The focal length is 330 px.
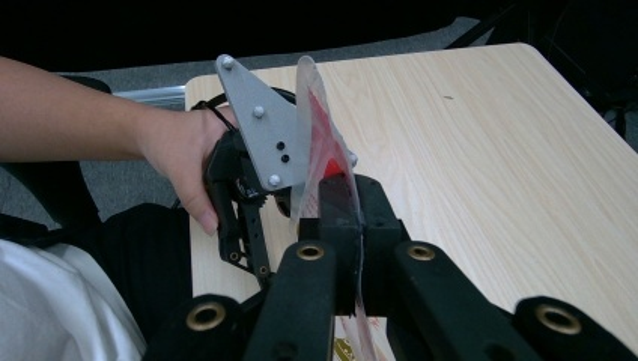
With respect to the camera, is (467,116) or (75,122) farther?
(467,116)

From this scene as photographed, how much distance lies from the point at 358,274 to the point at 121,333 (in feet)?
1.194

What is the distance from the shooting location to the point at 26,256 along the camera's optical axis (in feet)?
1.032

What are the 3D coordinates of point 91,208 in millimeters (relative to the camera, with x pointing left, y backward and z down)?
(345, -493, 43)

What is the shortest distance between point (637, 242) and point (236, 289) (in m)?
0.454

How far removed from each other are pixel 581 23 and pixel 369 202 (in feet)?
5.217

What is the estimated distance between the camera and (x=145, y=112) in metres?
0.255

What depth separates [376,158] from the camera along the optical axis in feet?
1.379

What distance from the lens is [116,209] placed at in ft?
3.460

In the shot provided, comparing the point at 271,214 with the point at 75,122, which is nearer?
the point at 75,122

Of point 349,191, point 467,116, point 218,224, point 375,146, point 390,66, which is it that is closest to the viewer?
point 349,191

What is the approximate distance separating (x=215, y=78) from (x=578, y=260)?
51.7 centimetres

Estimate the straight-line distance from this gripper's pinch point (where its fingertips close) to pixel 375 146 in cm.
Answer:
33.0

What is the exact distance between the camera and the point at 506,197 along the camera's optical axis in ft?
1.311

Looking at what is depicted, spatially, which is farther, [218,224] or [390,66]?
[390,66]

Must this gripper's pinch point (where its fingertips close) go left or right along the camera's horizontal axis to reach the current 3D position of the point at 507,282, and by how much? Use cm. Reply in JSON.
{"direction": "right", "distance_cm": 19.1}

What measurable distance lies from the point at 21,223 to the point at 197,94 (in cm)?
26.4

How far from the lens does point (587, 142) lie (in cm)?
45.9

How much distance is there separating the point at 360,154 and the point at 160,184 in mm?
905

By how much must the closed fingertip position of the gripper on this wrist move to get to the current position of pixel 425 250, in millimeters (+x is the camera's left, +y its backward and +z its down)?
(-15, 39, 9)

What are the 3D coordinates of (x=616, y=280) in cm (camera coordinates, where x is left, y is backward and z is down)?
(-32.1, -35.1, 10.8)

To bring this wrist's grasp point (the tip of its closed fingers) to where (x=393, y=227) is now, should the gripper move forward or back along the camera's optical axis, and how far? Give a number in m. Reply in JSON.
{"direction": "back", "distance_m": 0.034}

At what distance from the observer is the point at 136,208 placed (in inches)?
18.70

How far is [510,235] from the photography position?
373 millimetres

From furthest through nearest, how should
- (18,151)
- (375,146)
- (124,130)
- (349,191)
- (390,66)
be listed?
(390,66) → (375,146) → (18,151) → (124,130) → (349,191)

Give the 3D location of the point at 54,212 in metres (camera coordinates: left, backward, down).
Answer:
(0.369, -0.455, 0.046)

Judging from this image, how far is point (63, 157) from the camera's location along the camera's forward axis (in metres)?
0.286
